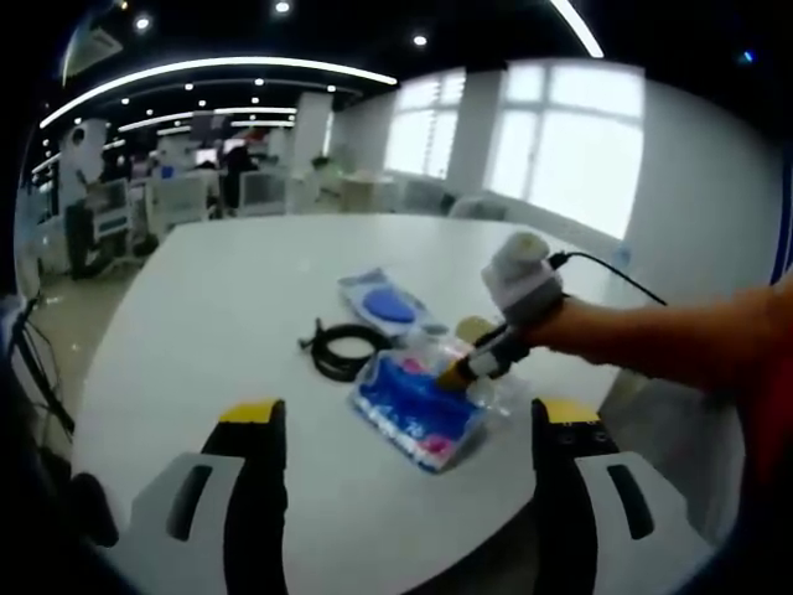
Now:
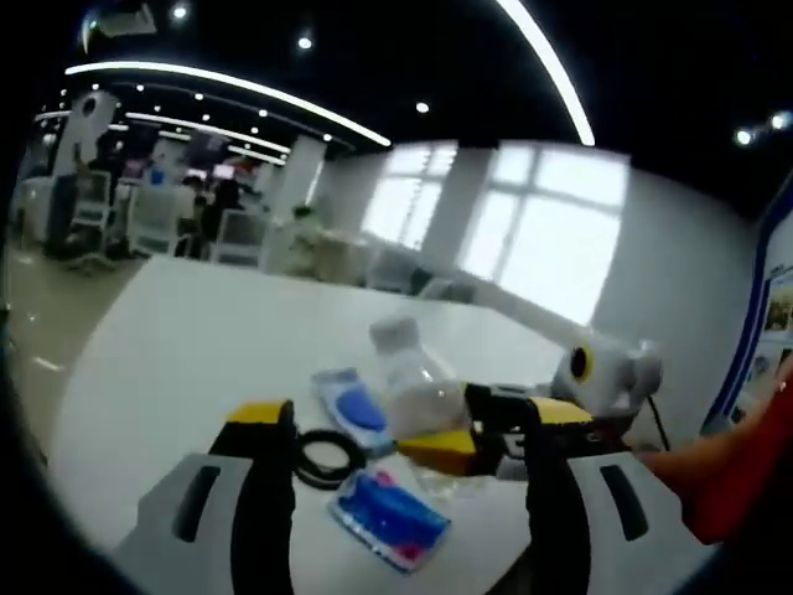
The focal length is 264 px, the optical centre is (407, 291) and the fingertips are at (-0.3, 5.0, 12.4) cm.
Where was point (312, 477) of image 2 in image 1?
[336, 370]
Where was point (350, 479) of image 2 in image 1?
[372, 361]
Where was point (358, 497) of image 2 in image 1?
[381, 383]
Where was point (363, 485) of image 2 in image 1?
[387, 370]
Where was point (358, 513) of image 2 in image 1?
[381, 402]
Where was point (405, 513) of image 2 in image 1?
[433, 401]
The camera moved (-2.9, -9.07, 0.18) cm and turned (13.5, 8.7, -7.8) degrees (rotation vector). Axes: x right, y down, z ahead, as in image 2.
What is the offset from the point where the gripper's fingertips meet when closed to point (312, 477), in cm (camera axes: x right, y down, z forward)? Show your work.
In image 1: (336, 370)
Lens distortion: too large to triangulate
Estimated depth ≈ 26.4 cm
Right of the camera ≈ -12.3 cm
Down from the camera ≈ 24.3 cm
Offset = (right, down, depth) − fingertips = (-12.3, 24.3, 26.4) − (-0.3, 5.0, 12.4) = (-12.0, 19.3, 14.0) cm
If I closed now, would that point be between the fingertips? no
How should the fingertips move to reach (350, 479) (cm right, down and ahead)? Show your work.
In image 1: (372, 361)
Lens distortion: too large to triangulate
Estimated depth ≈ 25.6 cm
Right of the camera ≈ -7.0 cm
Down from the camera ≈ 22.8 cm
Offset = (right, down, depth) − fingertips = (-7.0, 22.8, 25.6) − (-0.3, 5.0, 12.4) = (-6.7, 17.8, 13.2) cm
If I closed now, would that point be between the fingertips? no
